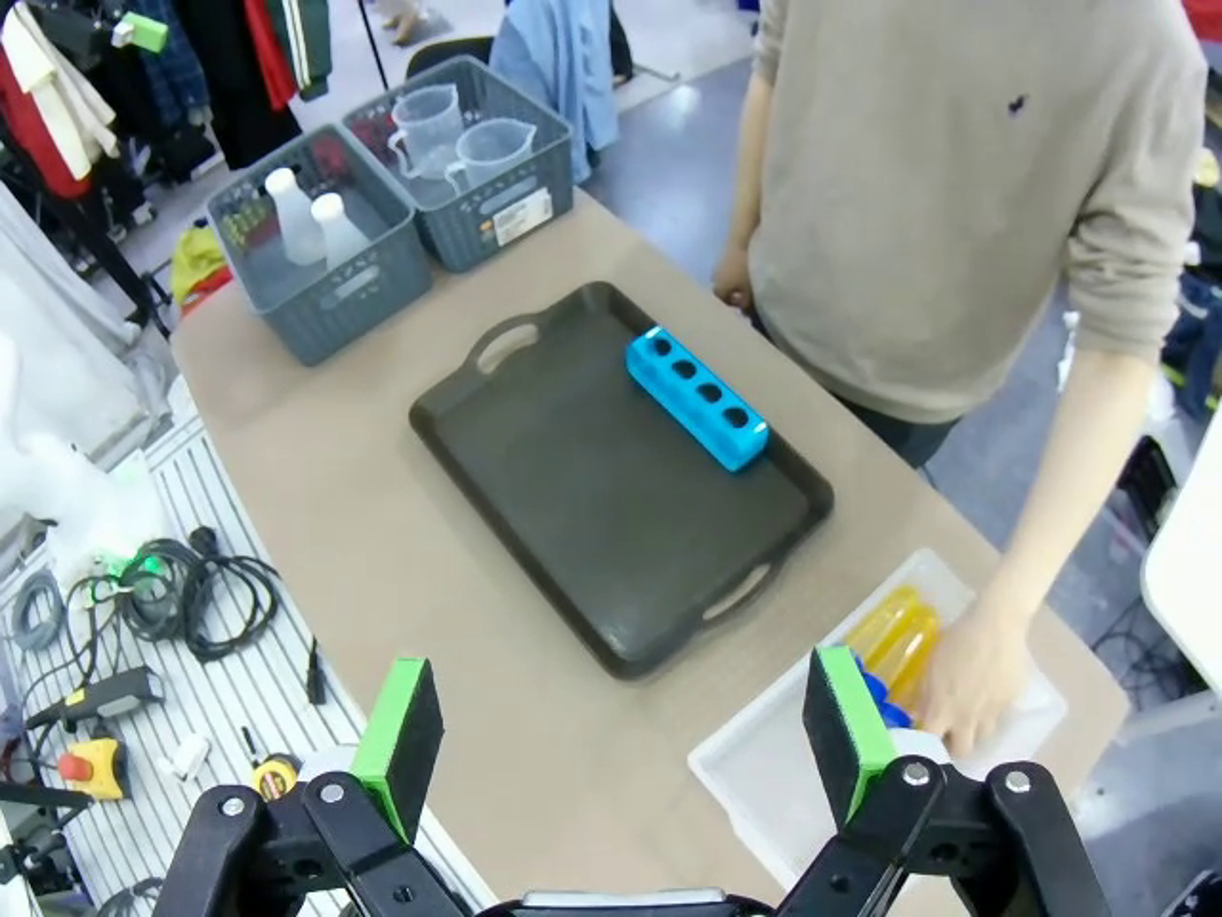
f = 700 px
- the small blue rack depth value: 694 millimetres
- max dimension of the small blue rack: 176 millimetres
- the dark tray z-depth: 685 millimetres
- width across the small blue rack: 62 millimetres
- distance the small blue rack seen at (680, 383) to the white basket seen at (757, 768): 381 millimetres
